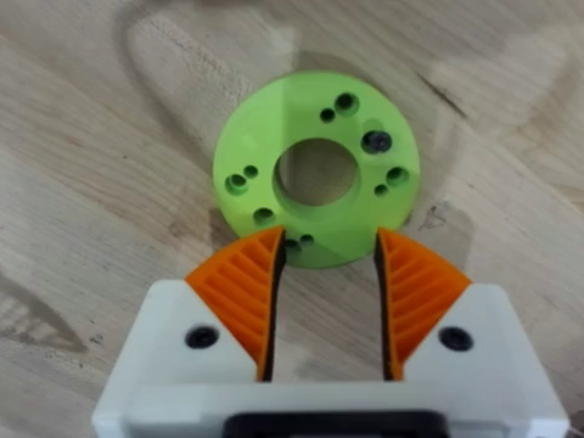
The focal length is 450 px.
| the green disc located at (316, 169) z distance from camera | 20.7 centimetres |
| the point at (375, 314) camera depth | 24.4 centimetres |
| which farther the point at (420, 355) vs the point at (421, 236) | the point at (421, 236) |
| the point at (358, 220) camera distance | 19.8 centimetres |
| depth to the point at (212, 323) | 12.0 centimetres |
